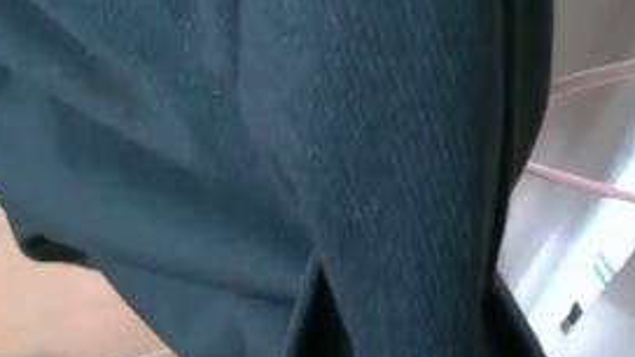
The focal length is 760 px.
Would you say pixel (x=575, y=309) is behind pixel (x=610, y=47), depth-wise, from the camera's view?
yes
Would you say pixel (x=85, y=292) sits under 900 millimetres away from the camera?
no
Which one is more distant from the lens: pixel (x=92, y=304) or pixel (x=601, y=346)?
pixel (x=92, y=304)
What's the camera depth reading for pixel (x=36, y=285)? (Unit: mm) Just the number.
1284
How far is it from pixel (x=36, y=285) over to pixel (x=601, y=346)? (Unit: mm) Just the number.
913
